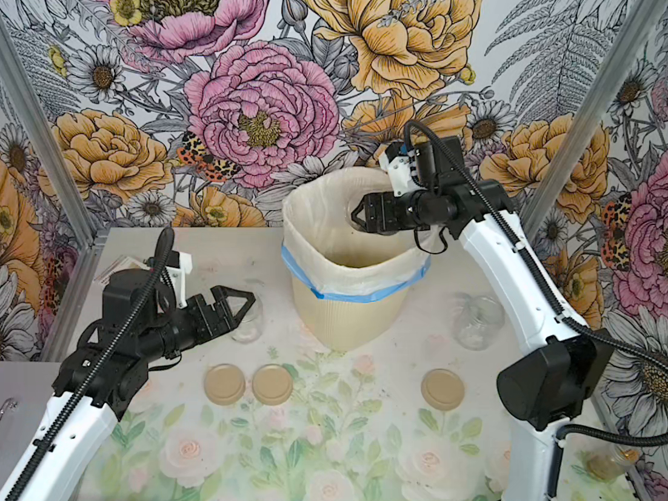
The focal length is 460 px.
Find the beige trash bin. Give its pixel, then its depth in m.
(347, 332), 1.036 m
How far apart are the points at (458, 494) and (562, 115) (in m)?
0.832
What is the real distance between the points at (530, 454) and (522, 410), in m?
0.080
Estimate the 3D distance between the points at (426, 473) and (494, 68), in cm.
80.9
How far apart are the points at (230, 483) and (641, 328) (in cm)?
82.7
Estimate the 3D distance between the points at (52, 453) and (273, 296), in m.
0.686
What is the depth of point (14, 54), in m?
0.901
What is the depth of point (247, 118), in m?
1.022
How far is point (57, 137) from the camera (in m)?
1.049
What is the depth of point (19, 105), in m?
0.951
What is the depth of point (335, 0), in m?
0.848
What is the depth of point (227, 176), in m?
1.139
